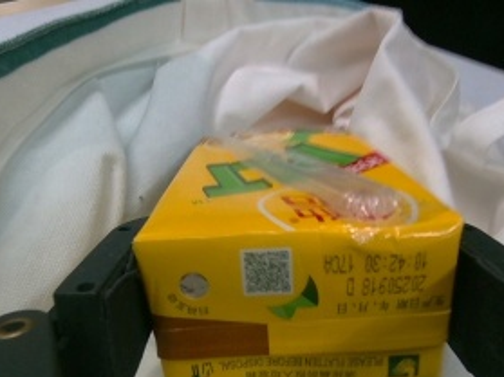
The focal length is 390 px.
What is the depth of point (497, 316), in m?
0.069
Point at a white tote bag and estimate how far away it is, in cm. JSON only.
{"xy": [31, 154], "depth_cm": 13.9}
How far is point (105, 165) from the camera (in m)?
0.145
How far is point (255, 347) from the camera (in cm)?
8.1
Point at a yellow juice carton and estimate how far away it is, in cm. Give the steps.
Location: (300, 293)
Endpoints: (140, 267), (458, 251)
Size in the image = √((458 - 140)² + (267 - 251)²) = 318 px
Physical size ≈ 6.1 cm
Distance = focal length · physical size / size in the image = 390 · 6.1 / 318 = 7.5 cm
